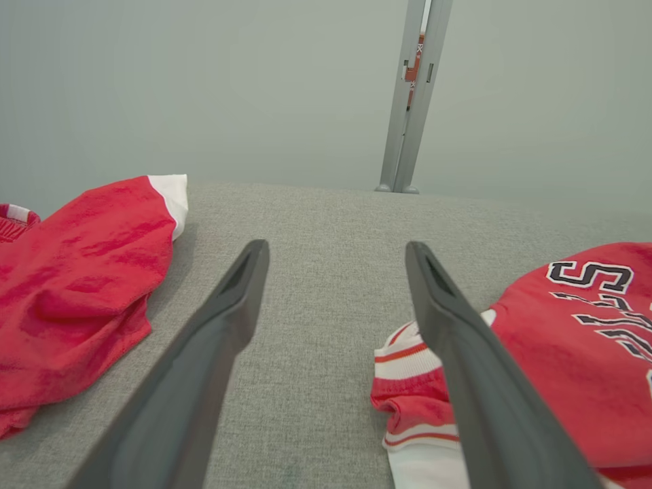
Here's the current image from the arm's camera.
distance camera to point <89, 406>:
18.2 centimeters
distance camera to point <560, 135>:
69.2 centimeters
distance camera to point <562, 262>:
25.8 centimeters
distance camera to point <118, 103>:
64.3 centimeters
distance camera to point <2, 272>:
23.3 centimeters
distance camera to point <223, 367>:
7.2 centimeters
